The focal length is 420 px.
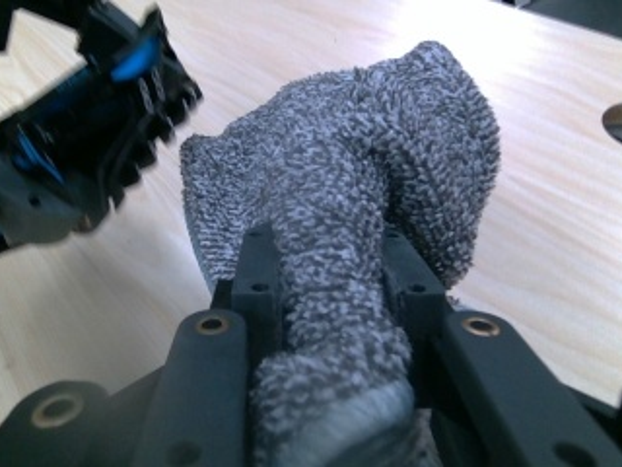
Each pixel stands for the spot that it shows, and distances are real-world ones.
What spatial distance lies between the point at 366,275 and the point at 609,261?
19.6cm

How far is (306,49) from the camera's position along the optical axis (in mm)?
352

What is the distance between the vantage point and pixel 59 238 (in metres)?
0.12

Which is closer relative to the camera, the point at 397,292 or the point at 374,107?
the point at 397,292

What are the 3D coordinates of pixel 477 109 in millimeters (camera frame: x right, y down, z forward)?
(39, -29, 103)

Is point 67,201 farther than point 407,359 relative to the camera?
Yes

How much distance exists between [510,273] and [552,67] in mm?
185

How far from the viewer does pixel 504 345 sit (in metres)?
0.07

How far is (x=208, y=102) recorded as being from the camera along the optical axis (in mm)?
319

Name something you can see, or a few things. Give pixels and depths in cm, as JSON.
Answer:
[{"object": "bunched grey cloth", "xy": [358, 183], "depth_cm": 8.9}]

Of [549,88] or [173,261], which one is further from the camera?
[549,88]

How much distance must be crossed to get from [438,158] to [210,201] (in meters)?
0.07

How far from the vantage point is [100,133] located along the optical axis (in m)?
0.11

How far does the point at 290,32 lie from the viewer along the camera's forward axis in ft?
1.22

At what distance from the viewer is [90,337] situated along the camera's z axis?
21.0 centimetres

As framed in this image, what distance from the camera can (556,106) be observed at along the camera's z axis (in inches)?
11.43

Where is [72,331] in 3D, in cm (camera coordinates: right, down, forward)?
(-12.5, 5.1, 21.2)

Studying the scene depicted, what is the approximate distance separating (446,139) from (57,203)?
0.10m
